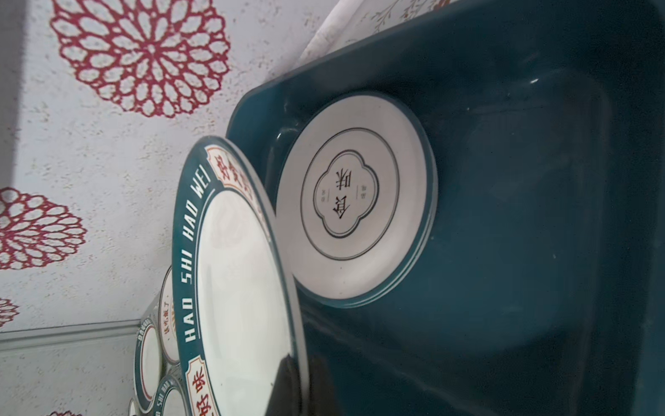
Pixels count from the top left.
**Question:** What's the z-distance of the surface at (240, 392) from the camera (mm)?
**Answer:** Around 152 mm

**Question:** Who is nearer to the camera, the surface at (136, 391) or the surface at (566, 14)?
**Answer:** The surface at (566, 14)

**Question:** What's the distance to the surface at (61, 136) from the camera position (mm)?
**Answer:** Around 322 mm

